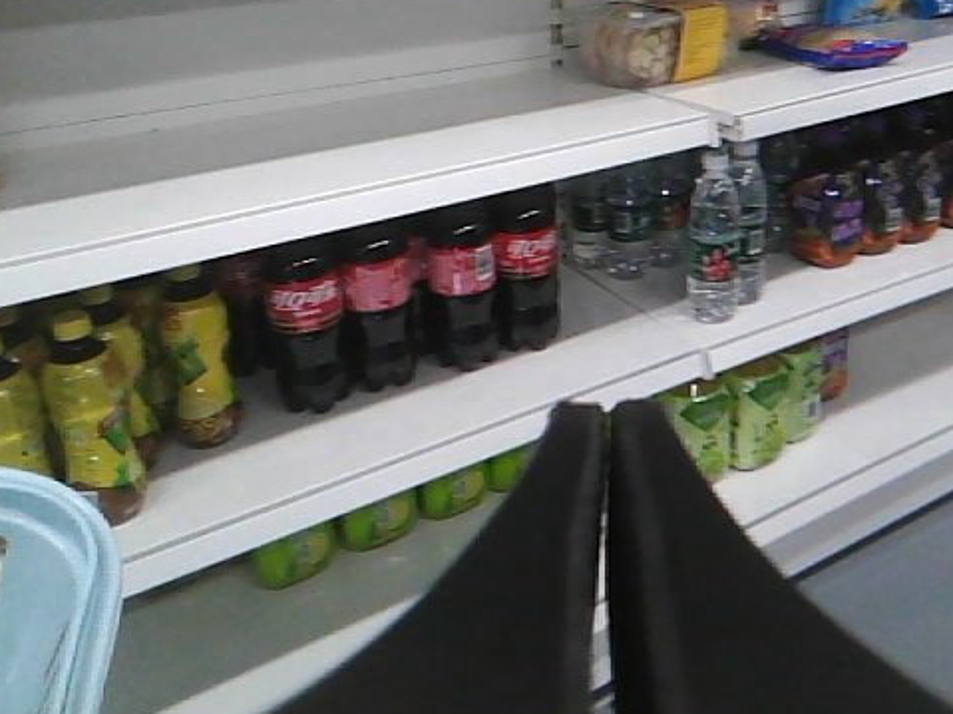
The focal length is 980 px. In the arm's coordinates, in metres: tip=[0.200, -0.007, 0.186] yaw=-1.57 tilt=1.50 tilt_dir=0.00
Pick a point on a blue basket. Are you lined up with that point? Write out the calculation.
Blue basket: pixel (46, 555)
Going straight down, the gripper lands: below the picture
Gap right in the picture ≈ -0.209 m
Gap up in the picture ≈ 0.194 m
Picture right, in the arm's axes = (cos(yaw), sin(yaw)) = (cos(-1.57), sin(-1.57)) = (0.001, -1.000)
Picture up, in the arm's axes = (-sin(yaw), cos(yaw)) = (1.000, 0.001)
Move = gap right × picture right + gap up × picture up = -0.209 × (0.001, -1.000) + 0.194 × (1.000, 0.001) = (0.194, 0.209) m
Goal = tip + move = (0.200, -0.007) + (0.194, 0.209) = (0.394, 0.202) m
Distance to move = √(0.194² + 0.209²) = 0.285 m
Lined up (within 0.02 m)? 0.285 ≥ 0.02, so no
